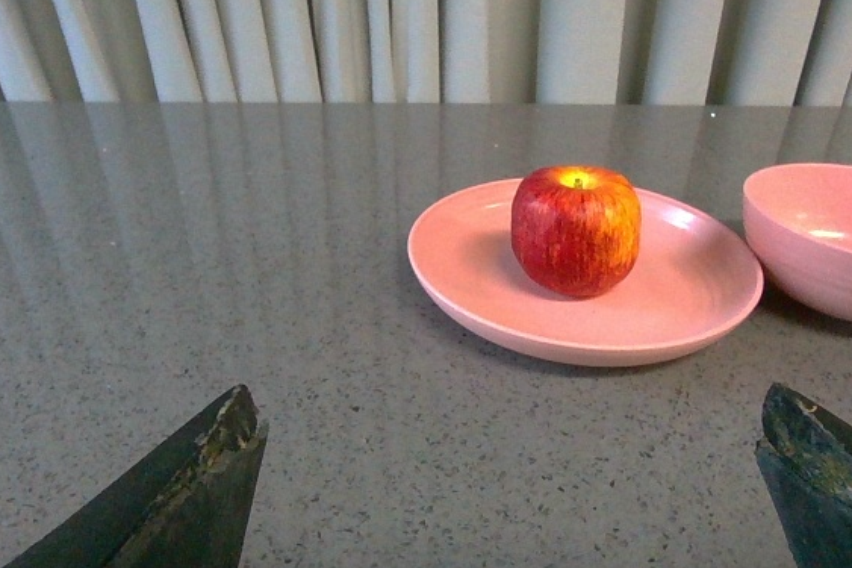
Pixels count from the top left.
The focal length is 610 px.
left or right to line up w/ the bowl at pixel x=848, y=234?
Answer: right
How far away is the plate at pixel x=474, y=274 from the hand's fingertips in cm?
Answer: about 25.2 centimeters
Should the TCP slide left or right to align with the apple?
Answer: right
